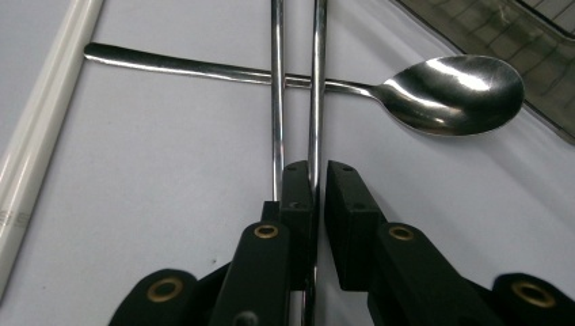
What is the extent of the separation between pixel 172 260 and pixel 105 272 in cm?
2.4

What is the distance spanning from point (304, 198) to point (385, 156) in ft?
0.180

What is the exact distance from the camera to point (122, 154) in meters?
0.118

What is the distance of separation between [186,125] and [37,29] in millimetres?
93

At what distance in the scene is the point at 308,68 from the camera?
132 mm

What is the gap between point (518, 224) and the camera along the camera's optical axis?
4.32 inches

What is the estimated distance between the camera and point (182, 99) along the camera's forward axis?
127 mm

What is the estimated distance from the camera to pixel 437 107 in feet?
0.383

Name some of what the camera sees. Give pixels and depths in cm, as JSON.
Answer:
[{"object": "steel spoon", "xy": [448, 93], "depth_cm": 11.6}, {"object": "steel chopsticks", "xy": [316, 87], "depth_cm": 12.6}]

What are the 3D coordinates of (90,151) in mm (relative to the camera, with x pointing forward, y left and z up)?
(119, 80, 5)

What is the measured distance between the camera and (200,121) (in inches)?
4.85

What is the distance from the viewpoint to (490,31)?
5.04 inches

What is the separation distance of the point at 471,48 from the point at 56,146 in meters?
0.181

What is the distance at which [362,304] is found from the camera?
98mm

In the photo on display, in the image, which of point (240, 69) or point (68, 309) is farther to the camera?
point (240, 69)

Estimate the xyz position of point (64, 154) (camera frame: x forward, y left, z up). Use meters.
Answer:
(0.118, 0.090, 0.004)

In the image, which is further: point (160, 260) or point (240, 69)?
point (240, 69)
